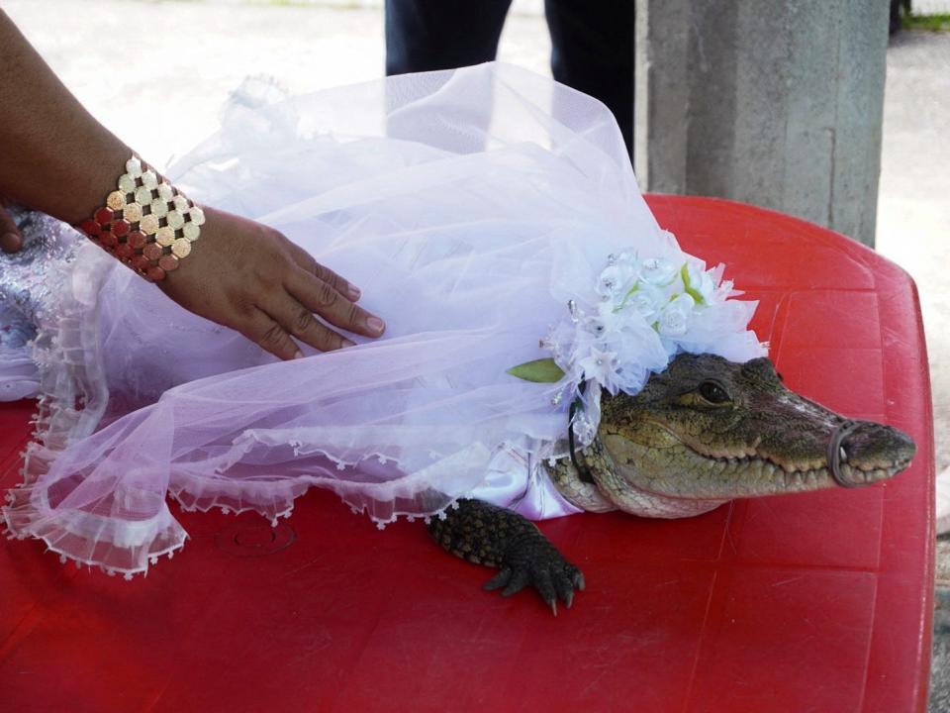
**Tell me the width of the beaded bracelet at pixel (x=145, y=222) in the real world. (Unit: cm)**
5.5

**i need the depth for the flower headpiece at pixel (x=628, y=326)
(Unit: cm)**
108.4

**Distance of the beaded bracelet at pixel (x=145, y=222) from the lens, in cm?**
105.2

